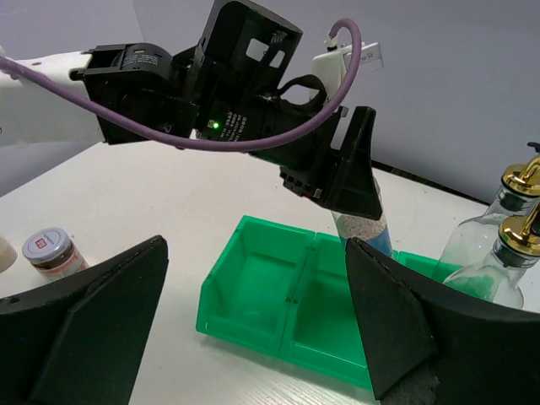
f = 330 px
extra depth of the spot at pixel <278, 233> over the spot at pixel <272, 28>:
28 cm
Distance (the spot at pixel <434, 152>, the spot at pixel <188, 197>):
52 cm
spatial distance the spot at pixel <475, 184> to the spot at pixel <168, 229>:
61 cm
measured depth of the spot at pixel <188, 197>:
69 cm
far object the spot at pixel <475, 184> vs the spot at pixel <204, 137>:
the spot at pixel <475, 184>
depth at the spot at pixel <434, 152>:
67 cm
